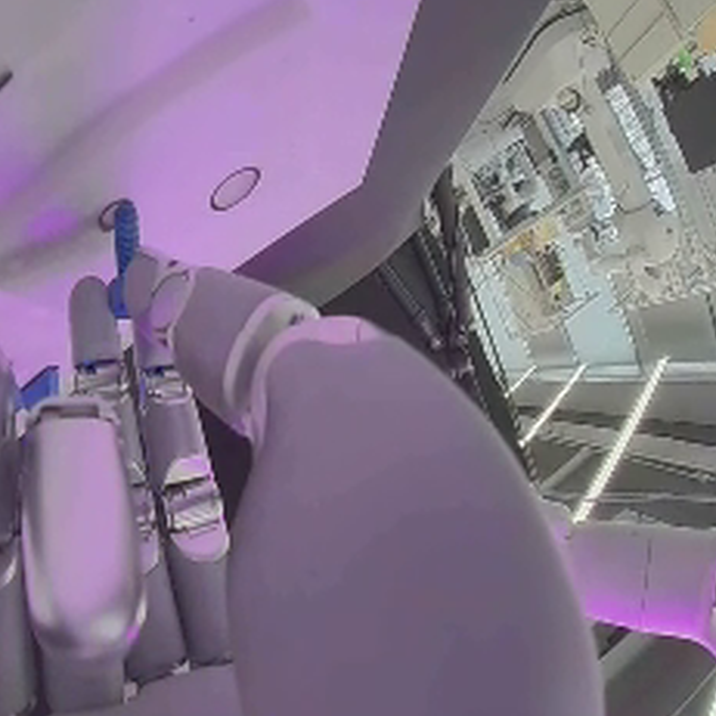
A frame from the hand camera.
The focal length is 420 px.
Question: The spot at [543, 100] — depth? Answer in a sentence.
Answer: Seen from the camera, the spot at [543, 100] lies at a depth of 2.444 meters.

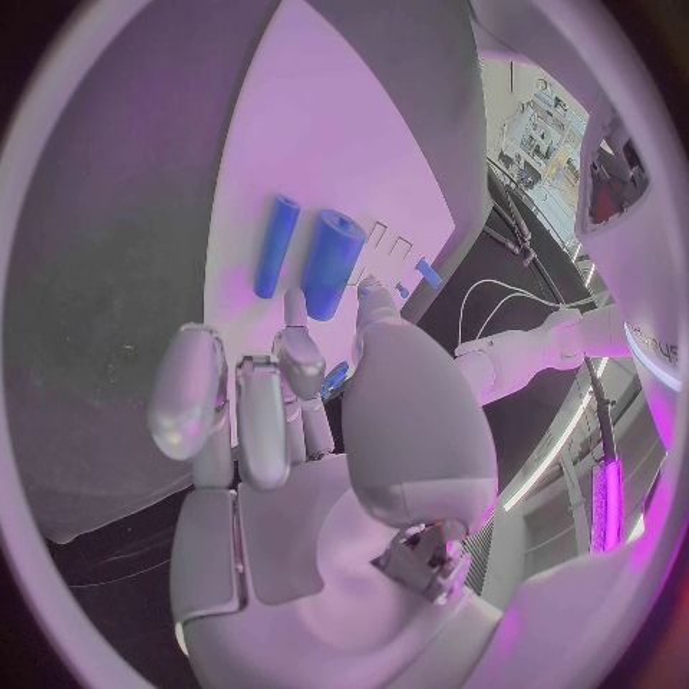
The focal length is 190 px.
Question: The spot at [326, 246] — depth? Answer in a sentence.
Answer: Seen from the camera, the spot at [326, 246] lies at a depth of 0.107 meters.

